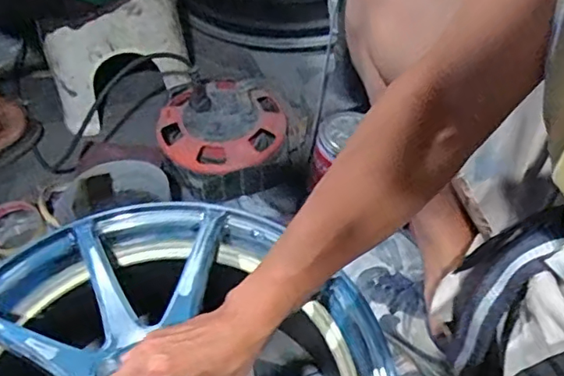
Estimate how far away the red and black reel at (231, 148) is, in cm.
88.4
